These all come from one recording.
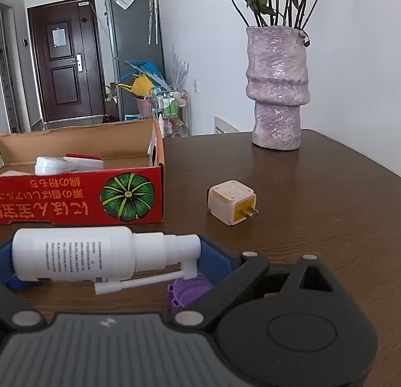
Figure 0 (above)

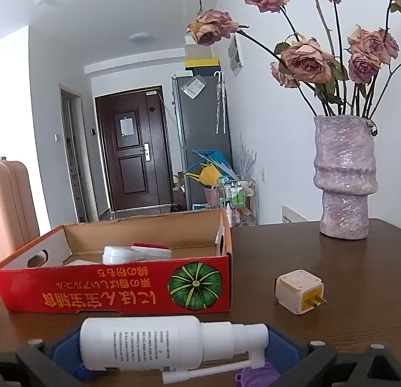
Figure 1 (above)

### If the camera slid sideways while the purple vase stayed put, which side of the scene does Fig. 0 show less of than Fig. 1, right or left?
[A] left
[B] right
[A] left

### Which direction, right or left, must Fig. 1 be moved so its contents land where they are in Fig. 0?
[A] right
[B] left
[B] left

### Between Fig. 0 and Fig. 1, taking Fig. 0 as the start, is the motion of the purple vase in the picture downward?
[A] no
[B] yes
[B] yes

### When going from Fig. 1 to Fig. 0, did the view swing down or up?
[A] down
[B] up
[A] down

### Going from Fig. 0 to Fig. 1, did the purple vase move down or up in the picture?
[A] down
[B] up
[A] down

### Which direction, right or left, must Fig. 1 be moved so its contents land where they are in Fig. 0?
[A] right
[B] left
[B] left

